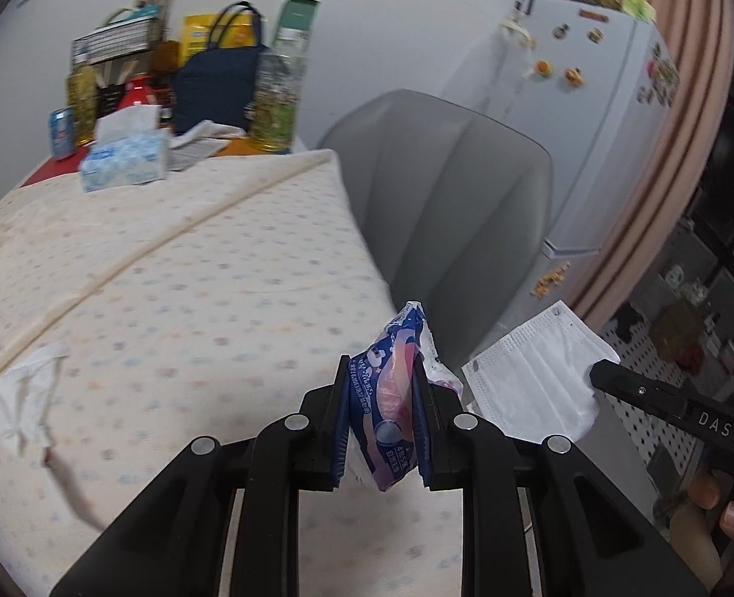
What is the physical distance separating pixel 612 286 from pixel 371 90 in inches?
47.89

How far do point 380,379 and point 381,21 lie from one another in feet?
3.433

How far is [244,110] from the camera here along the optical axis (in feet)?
1.605

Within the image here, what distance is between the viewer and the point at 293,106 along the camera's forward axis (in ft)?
1.533

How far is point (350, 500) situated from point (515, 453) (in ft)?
0.426

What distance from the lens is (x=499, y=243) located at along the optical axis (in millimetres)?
478

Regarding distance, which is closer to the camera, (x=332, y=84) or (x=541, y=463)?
(x=541, y=463)

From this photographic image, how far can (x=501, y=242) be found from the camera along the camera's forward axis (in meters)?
0.475

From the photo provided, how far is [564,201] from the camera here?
2.563ft

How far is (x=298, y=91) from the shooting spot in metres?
0.455

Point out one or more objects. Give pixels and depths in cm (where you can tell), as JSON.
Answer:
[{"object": "navy bag", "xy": [217, 89], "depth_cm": 44.1}, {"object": "crumpled white tissue", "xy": [23, 392]}, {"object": "white fridge", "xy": [601, 113], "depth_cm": 57.6}, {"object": "tissue box", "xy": [124, 157]}, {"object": "table", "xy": [176, 276], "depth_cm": 24.7}]

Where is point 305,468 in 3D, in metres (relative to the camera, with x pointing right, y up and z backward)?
(-0.016, -0.043, -0.069)

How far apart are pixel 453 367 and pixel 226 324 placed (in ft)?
1.476

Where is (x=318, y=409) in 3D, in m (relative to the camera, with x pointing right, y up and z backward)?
(-0.015, -0.034, -0.091)

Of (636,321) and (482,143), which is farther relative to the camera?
(636,321)

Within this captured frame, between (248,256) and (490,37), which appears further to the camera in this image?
(490,37)

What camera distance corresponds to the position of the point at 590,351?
0.168 m

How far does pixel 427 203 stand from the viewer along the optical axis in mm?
583
